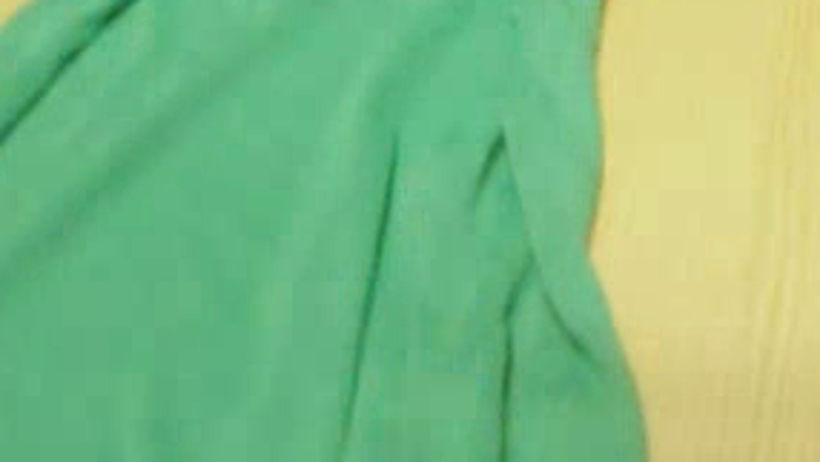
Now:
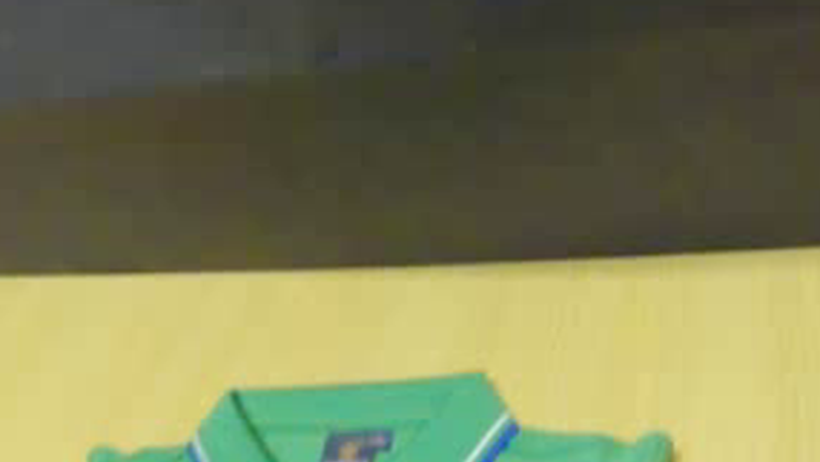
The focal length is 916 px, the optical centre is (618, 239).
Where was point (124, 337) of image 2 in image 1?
out of view
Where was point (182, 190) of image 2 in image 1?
out of view
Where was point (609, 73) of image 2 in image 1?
out of view
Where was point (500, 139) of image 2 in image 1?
out of view
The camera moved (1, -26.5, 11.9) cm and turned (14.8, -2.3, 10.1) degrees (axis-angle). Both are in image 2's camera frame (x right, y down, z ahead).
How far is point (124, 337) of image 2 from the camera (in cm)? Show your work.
Same point in image 1: out of view, so can't triangulate
Depth by eye ~ 53.2 cm
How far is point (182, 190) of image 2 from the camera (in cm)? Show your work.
Same point in image 1: out of view, so can't triangulate
Depth by eye ~ 50.6 cm
